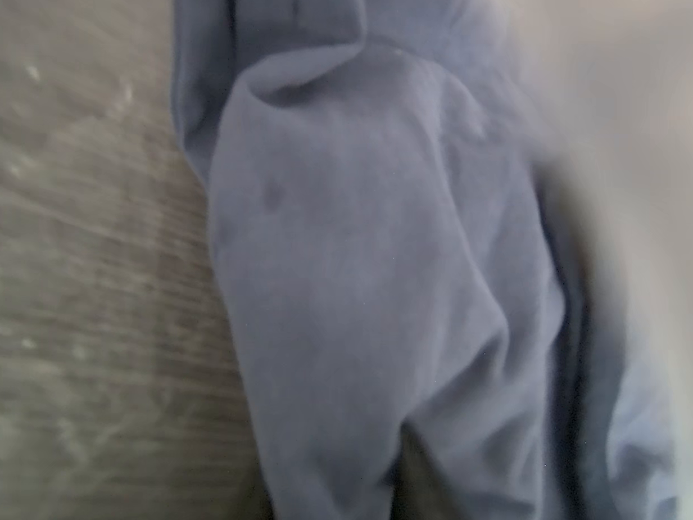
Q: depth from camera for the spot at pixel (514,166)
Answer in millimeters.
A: 133 mm.
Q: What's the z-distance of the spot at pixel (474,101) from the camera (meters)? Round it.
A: 0.12 m.
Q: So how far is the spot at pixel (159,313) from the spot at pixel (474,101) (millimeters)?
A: 110 mm.
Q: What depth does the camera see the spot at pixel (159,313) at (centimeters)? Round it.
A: 8 cm.
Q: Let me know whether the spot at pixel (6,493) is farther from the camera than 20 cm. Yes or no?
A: No.
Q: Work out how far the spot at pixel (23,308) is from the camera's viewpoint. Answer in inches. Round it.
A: 3 in.
